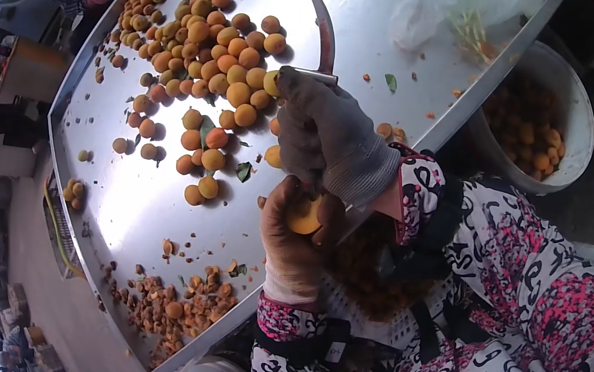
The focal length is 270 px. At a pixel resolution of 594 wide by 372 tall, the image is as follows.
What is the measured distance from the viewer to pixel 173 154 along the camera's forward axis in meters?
0.513

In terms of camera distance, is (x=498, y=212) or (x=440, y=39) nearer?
(x=498, y=212)

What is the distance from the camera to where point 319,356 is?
28.8 centimetres

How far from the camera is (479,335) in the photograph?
0.948 ft

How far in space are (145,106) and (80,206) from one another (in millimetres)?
411

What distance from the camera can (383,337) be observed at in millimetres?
560

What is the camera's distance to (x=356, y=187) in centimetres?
21.5

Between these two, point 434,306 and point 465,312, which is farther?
point 434,306

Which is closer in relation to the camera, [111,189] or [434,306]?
[434,306]

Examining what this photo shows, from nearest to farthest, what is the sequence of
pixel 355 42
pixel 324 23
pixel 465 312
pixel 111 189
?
pixel 324 23, pixel 465 312, pixel 355 42, pixel 111 189

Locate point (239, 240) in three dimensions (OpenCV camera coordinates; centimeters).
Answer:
(-9.5, 8.9, 43.7)

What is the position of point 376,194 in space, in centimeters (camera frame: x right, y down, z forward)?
(6.3, 0.7, 20.9)

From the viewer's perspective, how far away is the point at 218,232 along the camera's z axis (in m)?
0.454

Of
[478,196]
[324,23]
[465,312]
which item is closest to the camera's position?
[324,23]

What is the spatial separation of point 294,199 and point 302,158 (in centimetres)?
5.5

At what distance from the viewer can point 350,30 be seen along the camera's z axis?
397mm

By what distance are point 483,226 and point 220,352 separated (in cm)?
82.5

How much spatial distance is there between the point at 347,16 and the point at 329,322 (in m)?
0.472

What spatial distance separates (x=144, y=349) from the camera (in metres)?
0.499

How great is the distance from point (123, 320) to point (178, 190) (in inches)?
16.14

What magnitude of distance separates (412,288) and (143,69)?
906 millimetres

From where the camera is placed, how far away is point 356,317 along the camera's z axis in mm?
609

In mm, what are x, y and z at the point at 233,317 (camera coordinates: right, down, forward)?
(-102, 206, 383)
